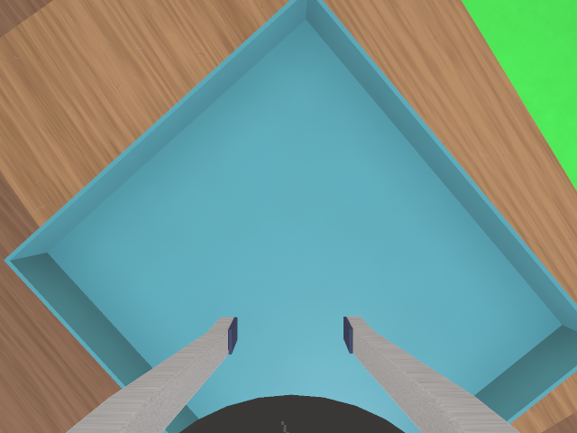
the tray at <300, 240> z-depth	23.0 cm.
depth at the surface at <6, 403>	24.3 cm.
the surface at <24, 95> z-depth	22.9 cm.
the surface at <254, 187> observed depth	22.8 cm.
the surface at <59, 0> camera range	22.4 cm.
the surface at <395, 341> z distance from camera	23.4 cm.
